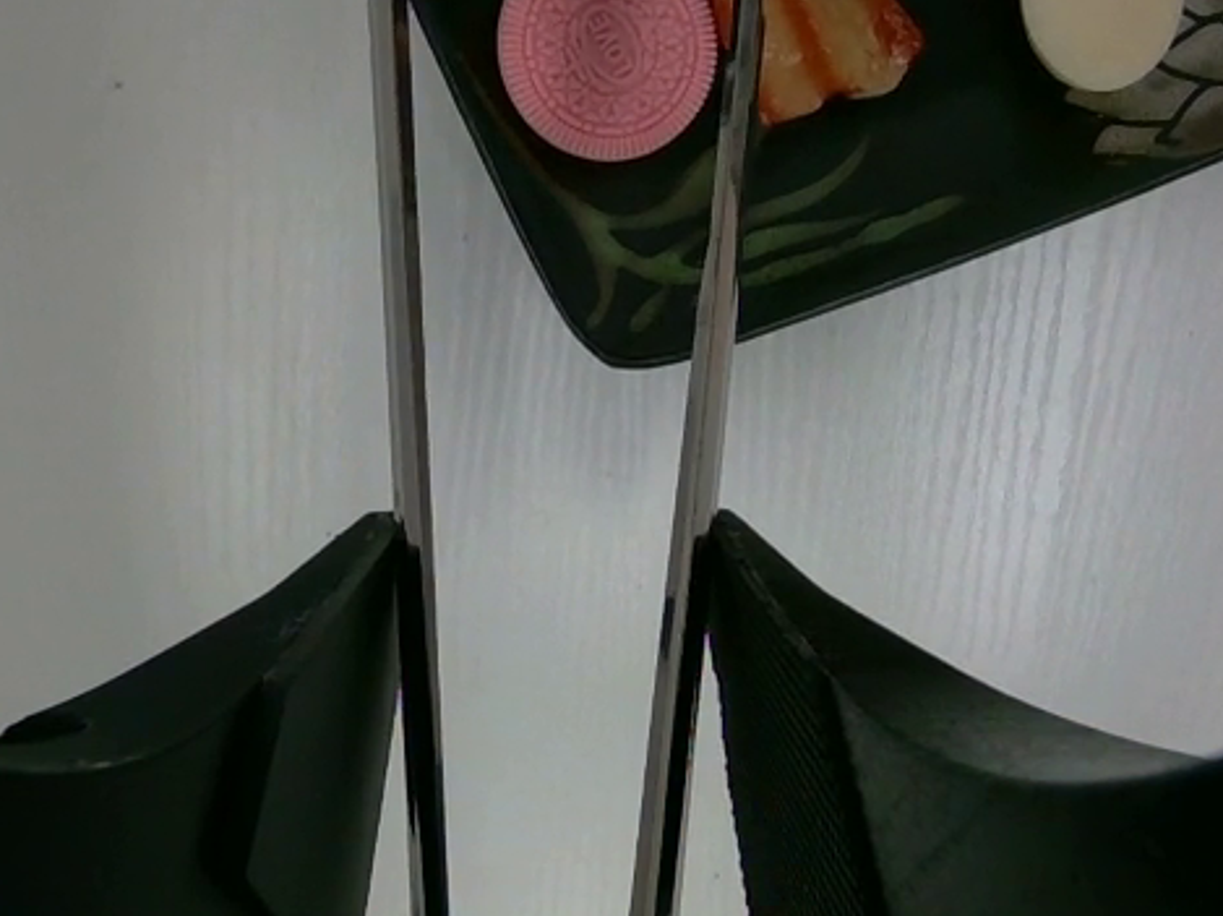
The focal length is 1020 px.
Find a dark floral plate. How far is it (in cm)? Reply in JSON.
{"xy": [913, 181], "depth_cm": 20.6}
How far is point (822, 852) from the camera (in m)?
0.084
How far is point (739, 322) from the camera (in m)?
0.207
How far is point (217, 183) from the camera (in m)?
0.236
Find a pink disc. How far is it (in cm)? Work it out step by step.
Pixel: (608, 24)
Edges: (499, 45), (715, 45)
Span in the image = 715 - 499 = 216 px
Real span ~ 4.3 cm
Distance from the camera = focal length * real span / span in the image = 1020 * 4.3 / 216 = 20.3 cm
